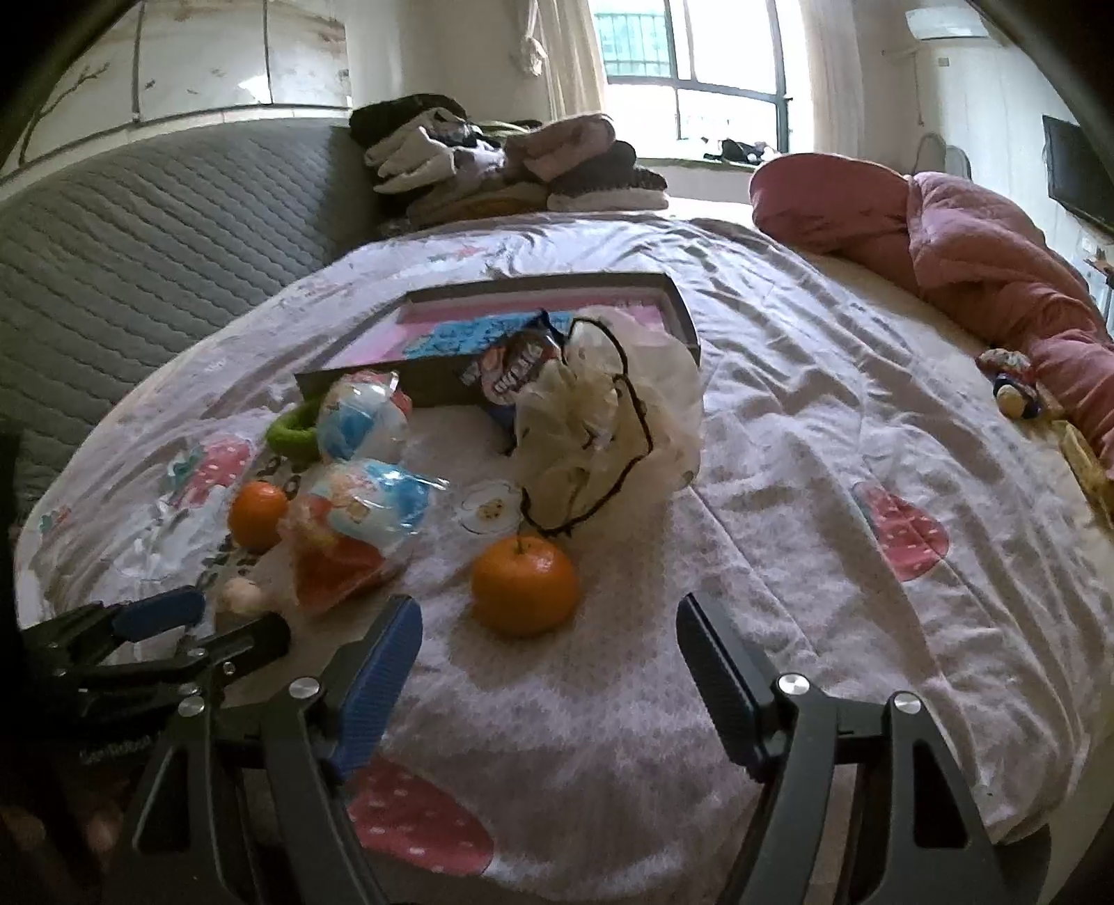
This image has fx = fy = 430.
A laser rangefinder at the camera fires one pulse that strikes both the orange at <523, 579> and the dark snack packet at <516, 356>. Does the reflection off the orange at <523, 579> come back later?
no
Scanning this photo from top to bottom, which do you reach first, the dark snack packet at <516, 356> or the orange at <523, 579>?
the dark snack packet
